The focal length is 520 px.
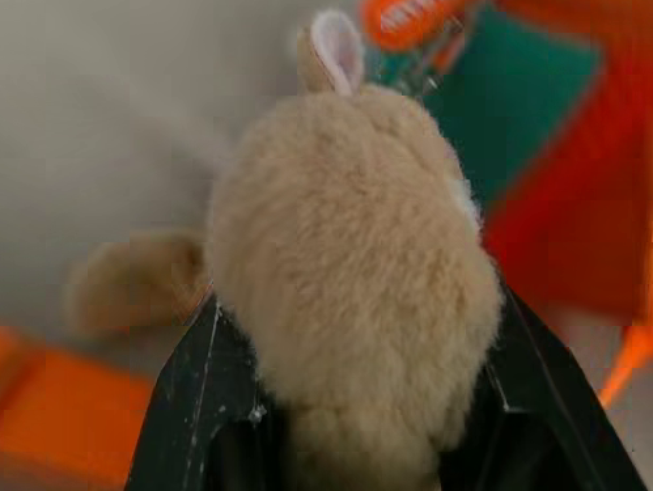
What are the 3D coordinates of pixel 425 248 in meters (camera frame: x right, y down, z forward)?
(0.012, 0.000, 0.062)

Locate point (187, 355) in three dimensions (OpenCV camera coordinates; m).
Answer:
(-0.018, 0.014, 0.066)

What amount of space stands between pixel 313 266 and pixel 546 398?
3.1 centimetres

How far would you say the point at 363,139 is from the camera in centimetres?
6.9

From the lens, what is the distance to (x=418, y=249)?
62 mm

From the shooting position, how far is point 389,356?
59 mm

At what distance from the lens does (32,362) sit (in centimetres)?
12.8

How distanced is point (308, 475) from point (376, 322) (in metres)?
0.021

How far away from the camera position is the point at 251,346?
64 mm

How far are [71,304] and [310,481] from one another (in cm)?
11.0

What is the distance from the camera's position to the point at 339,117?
2.78 inches

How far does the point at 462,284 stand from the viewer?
0.062m

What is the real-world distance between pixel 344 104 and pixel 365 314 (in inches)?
1.22

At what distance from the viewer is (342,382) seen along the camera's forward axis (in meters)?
0.059

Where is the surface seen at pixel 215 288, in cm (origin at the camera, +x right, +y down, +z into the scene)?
(-1.5, 0.6, 7.1)

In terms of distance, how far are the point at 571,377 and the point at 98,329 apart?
122mm

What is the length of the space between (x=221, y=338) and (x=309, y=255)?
17mm

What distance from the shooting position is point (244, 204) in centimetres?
6.7
